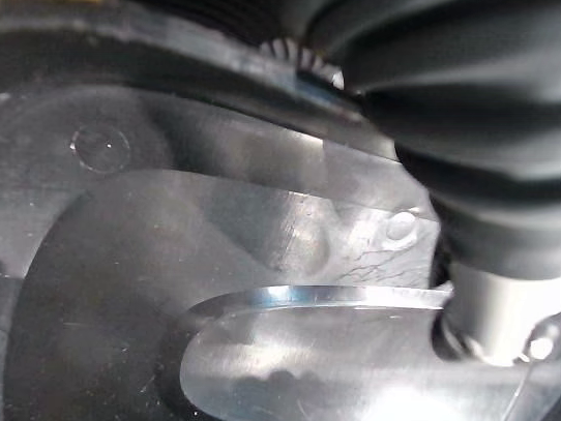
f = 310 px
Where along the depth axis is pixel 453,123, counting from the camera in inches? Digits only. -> 2.5
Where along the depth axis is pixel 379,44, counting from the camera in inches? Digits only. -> 2.6
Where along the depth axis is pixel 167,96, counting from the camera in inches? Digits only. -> 3.7
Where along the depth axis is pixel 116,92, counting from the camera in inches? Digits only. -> 3.6
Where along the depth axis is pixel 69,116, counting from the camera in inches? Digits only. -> 3.5
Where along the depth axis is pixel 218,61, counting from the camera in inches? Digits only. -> 3.2
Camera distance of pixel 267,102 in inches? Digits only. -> 3.6
